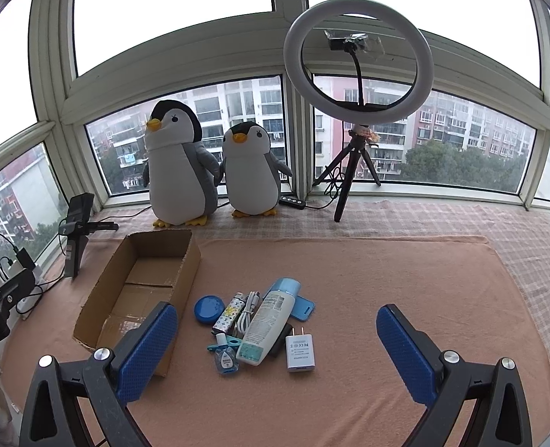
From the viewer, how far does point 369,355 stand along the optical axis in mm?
271

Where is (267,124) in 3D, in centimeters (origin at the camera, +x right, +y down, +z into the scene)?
(-1.8, -24.3, 54.7)

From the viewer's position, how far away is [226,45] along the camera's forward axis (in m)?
0.38

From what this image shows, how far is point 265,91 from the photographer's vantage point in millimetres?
497

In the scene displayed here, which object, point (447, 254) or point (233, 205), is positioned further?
point (233, 205)

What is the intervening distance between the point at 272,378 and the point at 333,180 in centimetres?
42.7

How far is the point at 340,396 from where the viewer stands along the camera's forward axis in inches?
9.04

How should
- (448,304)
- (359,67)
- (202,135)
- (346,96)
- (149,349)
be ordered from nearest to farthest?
(149,349) < (448,304) < (359,67) < (346,96) < (202,135)

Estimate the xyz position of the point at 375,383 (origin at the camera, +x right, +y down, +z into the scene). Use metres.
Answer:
(0.130, 0.205, 0.234)

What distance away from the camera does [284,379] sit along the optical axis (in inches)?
10.12

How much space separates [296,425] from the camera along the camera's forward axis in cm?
20.5

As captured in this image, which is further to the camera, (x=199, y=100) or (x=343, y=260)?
(x=199, y=100)

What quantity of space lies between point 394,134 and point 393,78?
6.29 inches

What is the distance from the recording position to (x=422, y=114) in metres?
0.49

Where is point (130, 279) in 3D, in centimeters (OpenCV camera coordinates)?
(-29.2, 10.9, 40.8)

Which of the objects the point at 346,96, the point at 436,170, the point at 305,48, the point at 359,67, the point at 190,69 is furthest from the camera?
the point at 436,170

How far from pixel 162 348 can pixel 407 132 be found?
67.0 centimetres

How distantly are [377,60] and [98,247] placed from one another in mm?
806

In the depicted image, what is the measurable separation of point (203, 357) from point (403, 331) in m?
0.30

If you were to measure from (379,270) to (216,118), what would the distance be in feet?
1.66

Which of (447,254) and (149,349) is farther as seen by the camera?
(447,254)

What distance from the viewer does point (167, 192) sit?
507 mm

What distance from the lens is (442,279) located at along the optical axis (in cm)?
35.4
